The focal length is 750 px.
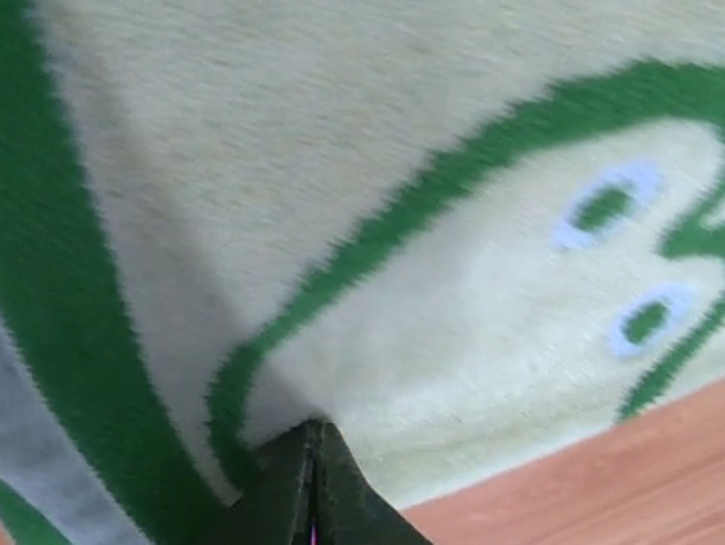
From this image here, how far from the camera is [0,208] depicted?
8.7 cm

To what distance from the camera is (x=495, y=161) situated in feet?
0.364

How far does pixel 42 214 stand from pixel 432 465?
103mm

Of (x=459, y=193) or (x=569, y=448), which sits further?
(x=569, y=448)

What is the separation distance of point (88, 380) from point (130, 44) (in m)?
0.052

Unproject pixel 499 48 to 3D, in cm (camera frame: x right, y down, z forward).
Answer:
(1.8, -2.9, 10.0)

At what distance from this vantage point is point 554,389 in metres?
0.161

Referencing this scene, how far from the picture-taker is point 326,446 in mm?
127

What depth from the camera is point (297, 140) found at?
0.097 m

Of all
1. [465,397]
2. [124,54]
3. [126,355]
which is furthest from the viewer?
[465,397]

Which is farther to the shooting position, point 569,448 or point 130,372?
point 569,448

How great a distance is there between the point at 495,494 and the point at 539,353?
85 millimetres

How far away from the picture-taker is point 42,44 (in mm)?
79

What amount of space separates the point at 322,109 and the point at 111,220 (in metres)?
0.030

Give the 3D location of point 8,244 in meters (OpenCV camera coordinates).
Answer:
(-0.044, -0.003, 0.091)

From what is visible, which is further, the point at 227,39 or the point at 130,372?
the point at 130,372

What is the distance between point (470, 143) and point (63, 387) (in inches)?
2.74

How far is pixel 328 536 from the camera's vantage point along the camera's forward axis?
3.47 inches

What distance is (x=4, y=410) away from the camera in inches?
4.28

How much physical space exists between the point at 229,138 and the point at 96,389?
0.046 meters

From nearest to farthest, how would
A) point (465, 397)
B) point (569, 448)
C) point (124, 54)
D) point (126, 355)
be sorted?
1. point (124, 54)
2. point (126, 355)
3. point (465, 397)
4. point (569, 448)

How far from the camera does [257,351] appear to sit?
0.119 metres

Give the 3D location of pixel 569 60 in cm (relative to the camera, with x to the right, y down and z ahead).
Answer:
(2.8, -2.8, 10.5)
